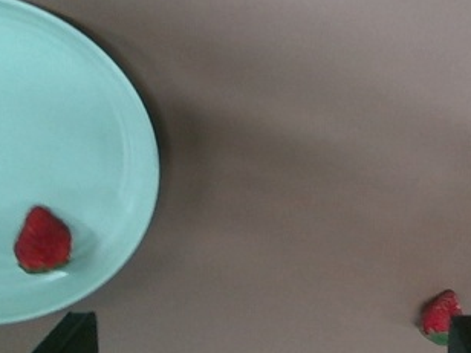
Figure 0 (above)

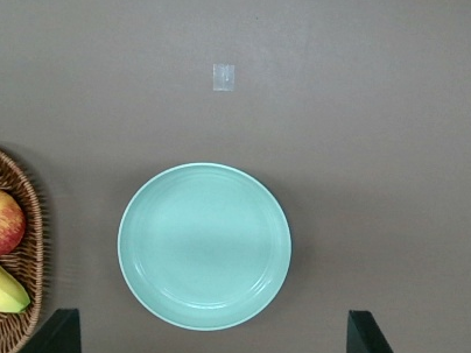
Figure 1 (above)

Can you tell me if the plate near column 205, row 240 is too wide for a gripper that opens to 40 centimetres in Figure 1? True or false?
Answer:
false
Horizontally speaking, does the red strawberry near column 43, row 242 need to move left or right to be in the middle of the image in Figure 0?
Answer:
right
